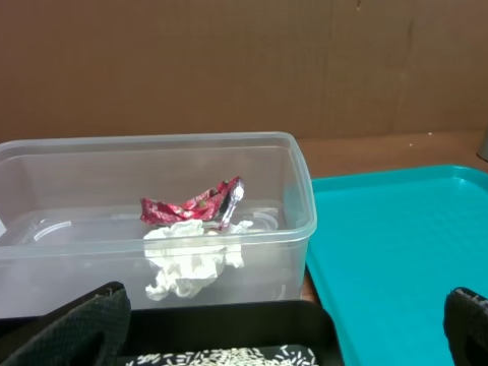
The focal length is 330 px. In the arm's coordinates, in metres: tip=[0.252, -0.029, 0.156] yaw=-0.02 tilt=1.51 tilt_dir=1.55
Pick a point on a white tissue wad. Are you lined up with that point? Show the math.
White tissue wad: at (189, 265)
Where the gripper would land if lowered vertically: below the image
Error right in the image: about -0.068 m
Error up in the image: about 0.107 m
Image right, in the arm's axes = (cos(yaw), sin(yaw)) = (cos(-0.02), sin(-0.02)) = (1.000, -0.020)
Image up, in the arm's axes = (-sin(yaw), cos(yaw)) = (0.020, 1.000)
Move = error right * image right + error up * image up = -0.068 * (1.000, -0.020) + 0.107 * (0.020, 1.000) = (-0.066, 0.108) m
Goal = tip + move = (0.252, -0.029) + (-0.066, 0.108) = (0.186, 0.079) m
Length of the move = sqrt((-0.066)^2 + 0.108^2) = 0.127 m
Lined up (within 0.02 m)? 0.127 >= 0.02, so no
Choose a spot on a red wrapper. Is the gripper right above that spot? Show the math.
Red wrapper: at (200, 208)
Where the gripper would land if lowered vertically: below the image
Error right in the image: about -0.087 m
Error up in the image: about 0.211 m
Image right, in the arm's axes = (cos(yaw), sin(yaw)) = (cos(-0.02), sin(-0.02)) = (1.000, -0.020)
Image up, in the arm's axes = (-sin(yaw), cos(yaw)) = (0.020, 1.000)
Move = error right * image right + error up * image up = -0.087 * (1.000, -0.020) + 0.211 * (0.020, 1.000) = (-0.083, 0.213) m
Goal = tip + move = (0.252, -0.029) + (-0.083, 0.213) = (0.169, 0.184) m
Length of the move = sqrt((-0.083)^2 + 0.213^2) = 0.229 m
Lined up (within 0.02 m)? 0.229 >= 0.02, so no
